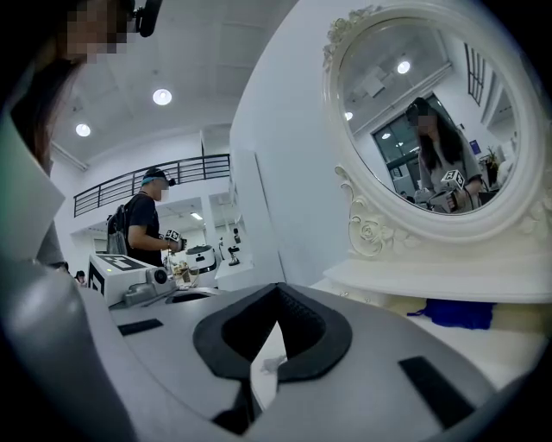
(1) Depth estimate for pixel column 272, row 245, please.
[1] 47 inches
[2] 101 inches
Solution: 1
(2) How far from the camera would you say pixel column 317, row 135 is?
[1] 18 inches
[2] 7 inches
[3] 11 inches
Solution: 1
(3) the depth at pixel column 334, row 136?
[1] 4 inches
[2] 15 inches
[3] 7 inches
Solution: 2
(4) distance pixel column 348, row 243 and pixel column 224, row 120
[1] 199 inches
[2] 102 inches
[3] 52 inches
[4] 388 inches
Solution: 1
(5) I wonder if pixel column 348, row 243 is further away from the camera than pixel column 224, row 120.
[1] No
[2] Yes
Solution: 1
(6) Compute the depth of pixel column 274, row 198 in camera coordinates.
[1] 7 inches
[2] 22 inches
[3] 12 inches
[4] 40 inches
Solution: 4
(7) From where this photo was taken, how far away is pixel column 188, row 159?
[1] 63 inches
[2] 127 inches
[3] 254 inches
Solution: 2
